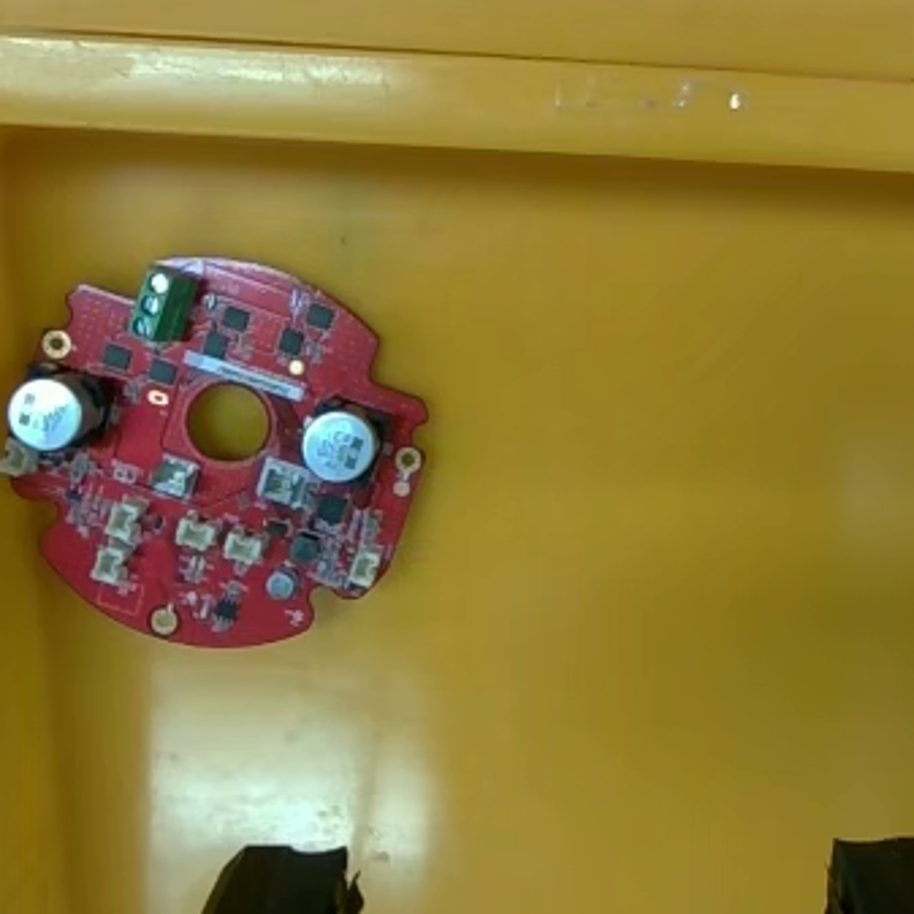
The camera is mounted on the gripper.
Along a one-metre shelf, which could you line up fewer of, end to end: the circuit board @ (x=139, y=516) or the green connector?
the circuit board
If someone blew on the green connector from the side facing the middle of the photo, which way would it drift in the image, left or right?
left
If the green connector and the circuit board @ (x=139, y=516) were each laid flat in a case, which would need the longer case, the green connector or the circuit board @ (x=139, y=516)?
the circuit board
To set a cup down right next to the green connector, which side of the image should it go on, left or right?
left
